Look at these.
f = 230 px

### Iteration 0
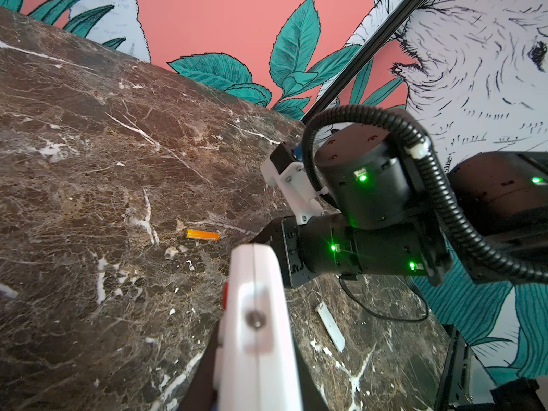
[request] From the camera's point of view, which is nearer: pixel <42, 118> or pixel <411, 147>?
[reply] Pixel <411, 147>
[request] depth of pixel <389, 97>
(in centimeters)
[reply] 74.1 cm
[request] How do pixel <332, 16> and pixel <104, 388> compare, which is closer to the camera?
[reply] Pixel <104, 388>
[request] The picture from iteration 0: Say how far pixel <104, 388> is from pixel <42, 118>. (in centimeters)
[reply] 26.4 cm
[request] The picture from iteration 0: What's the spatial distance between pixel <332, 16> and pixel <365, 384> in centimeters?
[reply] 75.2 cm

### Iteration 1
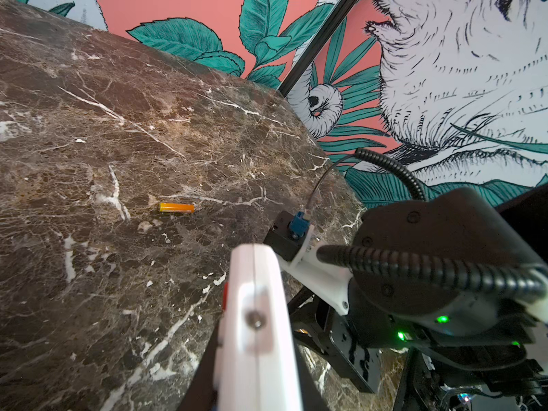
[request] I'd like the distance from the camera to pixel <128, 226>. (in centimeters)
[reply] 23.0 cm
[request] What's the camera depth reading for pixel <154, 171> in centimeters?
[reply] 28.8 cm
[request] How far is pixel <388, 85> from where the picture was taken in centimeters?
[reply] 69.3 cm
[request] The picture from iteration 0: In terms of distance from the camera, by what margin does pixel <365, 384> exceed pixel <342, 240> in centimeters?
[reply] 12.5 cm

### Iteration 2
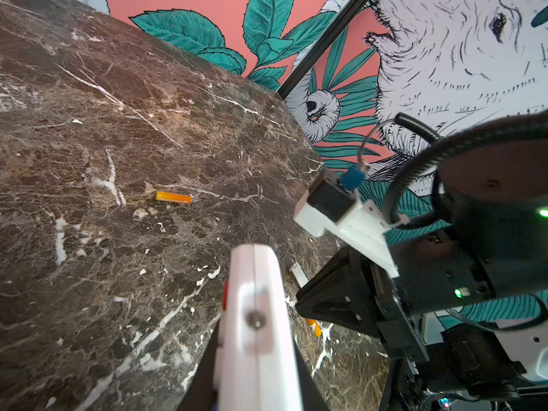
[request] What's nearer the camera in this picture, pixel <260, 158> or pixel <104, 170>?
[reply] Pixel <104, 170>
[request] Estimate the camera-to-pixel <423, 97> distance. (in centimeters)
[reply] 66.2 cm
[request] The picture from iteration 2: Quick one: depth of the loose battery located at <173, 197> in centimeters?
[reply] 26.5 cm
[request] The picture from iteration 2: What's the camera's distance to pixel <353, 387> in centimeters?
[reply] 33.1 cm
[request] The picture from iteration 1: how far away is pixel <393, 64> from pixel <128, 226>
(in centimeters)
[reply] 76.9 cm
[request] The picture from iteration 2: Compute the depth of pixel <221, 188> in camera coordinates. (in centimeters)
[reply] 34.6 cm
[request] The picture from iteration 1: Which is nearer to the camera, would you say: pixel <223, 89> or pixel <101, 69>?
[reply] Pixel <101, 69>
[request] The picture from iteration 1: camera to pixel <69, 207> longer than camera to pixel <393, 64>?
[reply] No
